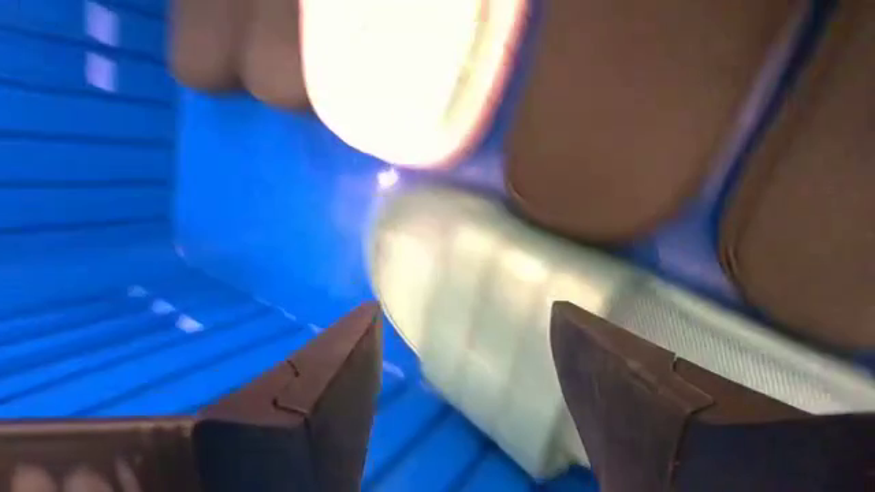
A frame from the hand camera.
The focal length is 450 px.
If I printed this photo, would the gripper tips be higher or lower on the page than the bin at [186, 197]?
lower
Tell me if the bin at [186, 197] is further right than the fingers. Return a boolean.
false
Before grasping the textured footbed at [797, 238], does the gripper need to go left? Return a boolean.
false
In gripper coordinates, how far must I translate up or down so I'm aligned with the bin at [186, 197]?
4.2 cm down
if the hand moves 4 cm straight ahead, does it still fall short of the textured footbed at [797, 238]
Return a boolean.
true
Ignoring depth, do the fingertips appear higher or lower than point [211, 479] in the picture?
higher
